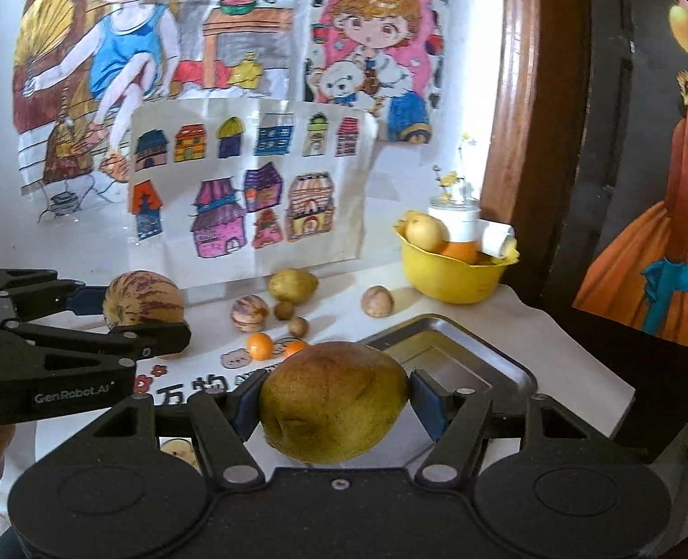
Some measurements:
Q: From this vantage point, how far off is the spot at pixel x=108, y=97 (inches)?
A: Depth: 11.3 inches.
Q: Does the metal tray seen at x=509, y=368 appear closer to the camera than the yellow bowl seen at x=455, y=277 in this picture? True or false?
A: True
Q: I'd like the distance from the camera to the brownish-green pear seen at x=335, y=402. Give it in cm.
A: Its depth is about 10.5 centimetres.
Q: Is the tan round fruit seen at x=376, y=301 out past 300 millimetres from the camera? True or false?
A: True
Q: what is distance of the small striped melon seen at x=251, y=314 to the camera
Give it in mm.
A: Around 419 millimetres.
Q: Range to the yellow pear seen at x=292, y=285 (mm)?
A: Roughly 482 millimetres.
